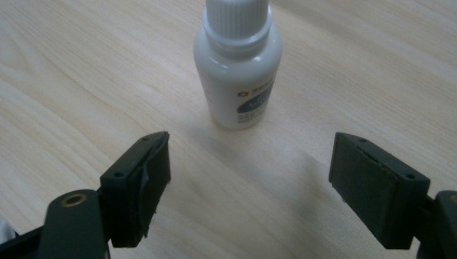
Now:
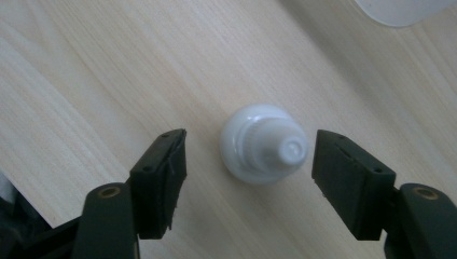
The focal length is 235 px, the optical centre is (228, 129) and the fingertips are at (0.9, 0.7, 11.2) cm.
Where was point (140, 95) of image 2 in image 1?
[122, 88]
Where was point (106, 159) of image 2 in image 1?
[95, 159]
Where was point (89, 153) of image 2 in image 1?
[76, 156]
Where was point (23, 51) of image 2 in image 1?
[9, 79]
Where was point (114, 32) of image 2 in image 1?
[92, 44]
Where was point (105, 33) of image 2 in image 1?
[84, 47]
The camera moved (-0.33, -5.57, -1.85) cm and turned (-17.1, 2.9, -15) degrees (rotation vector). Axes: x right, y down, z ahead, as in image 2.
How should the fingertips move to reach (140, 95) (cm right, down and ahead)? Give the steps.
In image 1: (122, 88)
Lens distortion: small
Without the rotation = (122, 88) rotated by (17.1, -2.9, 15) degrees = (119, -26)
Shift in y = -26 - 95 = -121 px
Pixels from centre = -26 - 129 = -155 px
Depth = (focal length * move down - pixels from centre * move ahead) / shift = (235 * (-5.57) - (-155) * (-1.85)) / (-121) = (-1308.95 - 286.75) / (-121) = -1595.7 / (-121) = 13.2 cm
Right of the camera = (x - centre x) * depth / focal length = (140 - 228) * 13.2 / 235 = -4.9 cm
Down from the camera = (y - centre y) * depth / focal length = (95 - 129) * 13.2 / 235 = -1.9 cm
From the fingertips = (right, down, depth) - fingertips = (-4.9, -1.9, 13.2) - (0.9, 0.7, 11.2) = (-5.8, -2.6, 2.0) cm
Would closing now pinch that exact spot? no
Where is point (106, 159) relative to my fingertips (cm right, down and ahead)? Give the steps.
In image 1: (95, 159)
Lens distortion: small
Without the rotation = (95, 159) rotated by (17.1, -2.9, 15) degrees = (81, 49)
Shift in y = 49 - 159 = -110 px
Pixels from centre = 49 - 129 = -80 px
Depth = (focal length * move down - pixels from centre * move ahead) / shift = (235 * (-5.57) - (-80) * (-1.85)) / (-110) = (-1308.95 - 148) / (-110) = -1456.95 / (-110) = 13.2 cm
Right of the camera = (x - centre x) * depth / focal length = (106 - 228) * 13.2 / 235 = -6.9 cm
Down from the camera = (y - centre y) * depth / focal length = (159 - 129) * 13.2 / 235 = 1.7 cm
From the fingertips = (right, down, depth) - fingertips = (-6.9, 1.7, 13.2) - (0.9, 0.7, 11.2) = (-7.8, 1.0, 2.0) cm
Would closing now pinch that exact spot? no
